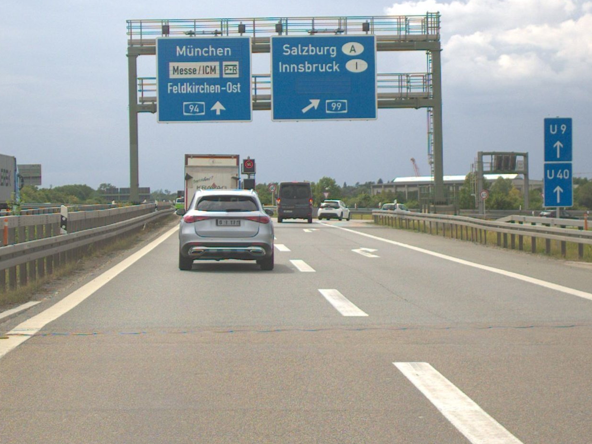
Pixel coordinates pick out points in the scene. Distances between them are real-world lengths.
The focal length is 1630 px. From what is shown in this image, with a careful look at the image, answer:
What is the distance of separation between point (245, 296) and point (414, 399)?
11.9 m

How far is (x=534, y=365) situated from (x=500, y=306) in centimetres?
743

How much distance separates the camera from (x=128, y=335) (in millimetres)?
17025

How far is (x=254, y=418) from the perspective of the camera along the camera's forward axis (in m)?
10.9

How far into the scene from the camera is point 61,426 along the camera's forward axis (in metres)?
10.4

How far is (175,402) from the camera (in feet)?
38.2

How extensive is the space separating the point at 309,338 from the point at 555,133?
100 feet

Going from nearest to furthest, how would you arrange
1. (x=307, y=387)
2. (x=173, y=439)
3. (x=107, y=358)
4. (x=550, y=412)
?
(x=173, y=439), (x=550, y=412), (x=307, y=387), (x=107, y=358)

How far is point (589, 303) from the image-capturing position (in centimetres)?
2258

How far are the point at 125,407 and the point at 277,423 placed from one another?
133cm

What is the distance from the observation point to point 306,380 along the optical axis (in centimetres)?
1299

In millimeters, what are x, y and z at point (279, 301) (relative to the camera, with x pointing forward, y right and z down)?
(22709, -224, 1093)

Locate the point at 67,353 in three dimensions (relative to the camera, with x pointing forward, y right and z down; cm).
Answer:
(1503, -211, 121)

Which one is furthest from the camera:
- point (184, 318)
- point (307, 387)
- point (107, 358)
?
point (184, 318)

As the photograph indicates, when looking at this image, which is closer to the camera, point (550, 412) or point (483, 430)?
point (483, 430)

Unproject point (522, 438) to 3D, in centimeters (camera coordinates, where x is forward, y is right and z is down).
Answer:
(1013, 139, 132)

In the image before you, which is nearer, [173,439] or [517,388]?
[173,439]

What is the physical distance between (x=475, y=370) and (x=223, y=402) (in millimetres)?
3036

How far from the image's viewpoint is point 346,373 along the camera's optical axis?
44.3 ft

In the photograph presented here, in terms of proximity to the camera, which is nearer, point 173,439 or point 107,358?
point 173,439

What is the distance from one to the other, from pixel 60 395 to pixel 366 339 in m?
5.19

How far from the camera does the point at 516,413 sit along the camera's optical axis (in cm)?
1126

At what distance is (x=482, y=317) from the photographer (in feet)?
63.5
